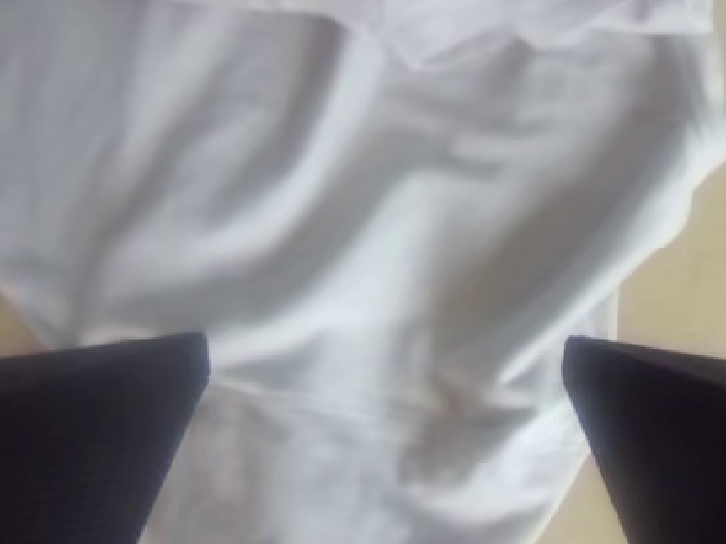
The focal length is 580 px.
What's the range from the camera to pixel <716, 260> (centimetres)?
20.2 centimetres
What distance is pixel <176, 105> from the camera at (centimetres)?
28.2 centimetres
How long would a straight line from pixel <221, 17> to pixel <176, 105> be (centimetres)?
5.4 centimetres
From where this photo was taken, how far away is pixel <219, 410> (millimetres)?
232 millimetres
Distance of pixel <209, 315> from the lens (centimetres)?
23.5 centimetres
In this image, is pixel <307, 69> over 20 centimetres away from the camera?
yes
